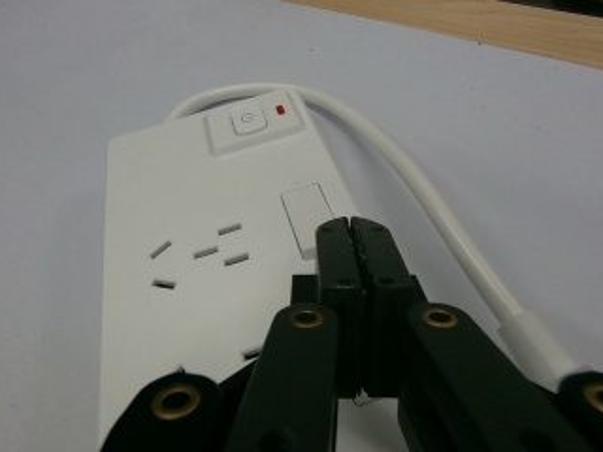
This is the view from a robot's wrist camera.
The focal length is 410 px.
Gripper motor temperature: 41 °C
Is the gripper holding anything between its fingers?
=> No, its fingers look closed with nothing visible between them.
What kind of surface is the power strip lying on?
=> It is lying on a plain, pale grey surface.
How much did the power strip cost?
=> Can't tell from the photo.
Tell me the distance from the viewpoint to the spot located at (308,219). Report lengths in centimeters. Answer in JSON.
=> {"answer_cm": 13.2}
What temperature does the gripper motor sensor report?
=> 41 °C
